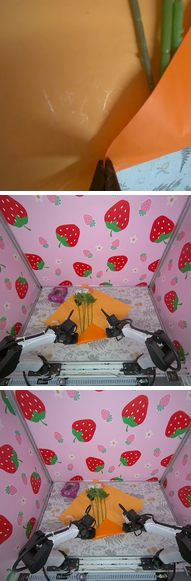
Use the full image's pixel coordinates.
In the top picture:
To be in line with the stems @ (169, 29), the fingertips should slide 3.8 centimeters to the right.
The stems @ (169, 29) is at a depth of 7.7 centimeters.
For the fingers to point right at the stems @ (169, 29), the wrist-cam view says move up.
